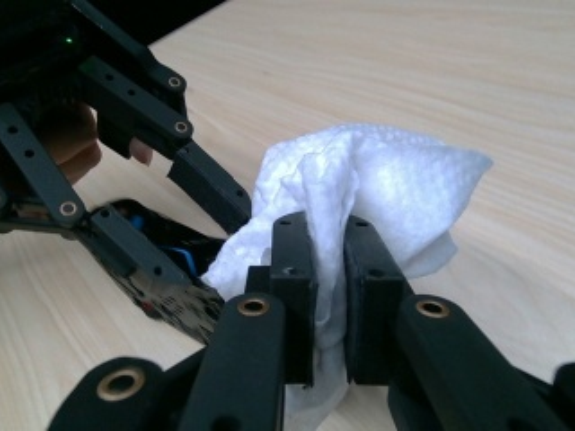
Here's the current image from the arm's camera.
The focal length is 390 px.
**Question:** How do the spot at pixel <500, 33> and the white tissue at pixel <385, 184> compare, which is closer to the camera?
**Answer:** the white tissue at pixel <385, 184>

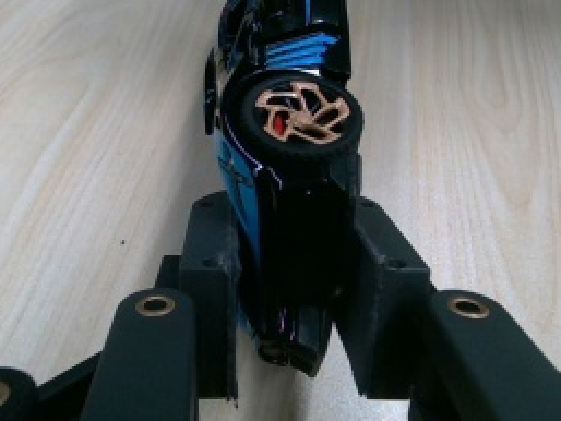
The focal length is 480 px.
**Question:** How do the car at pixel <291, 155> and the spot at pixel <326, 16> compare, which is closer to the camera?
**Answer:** the car at pixel <291, 155>

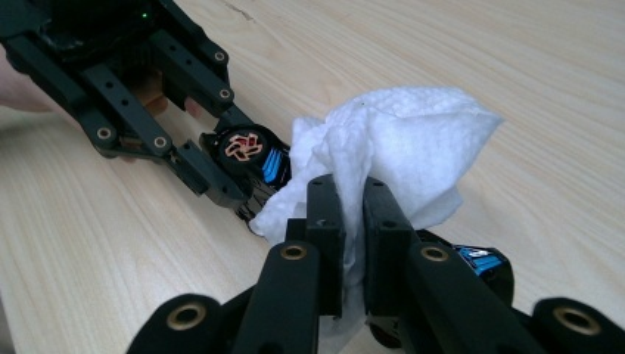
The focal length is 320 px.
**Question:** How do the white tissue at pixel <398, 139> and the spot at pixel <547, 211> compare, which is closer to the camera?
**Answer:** the white tissue at pixel <398, 139>

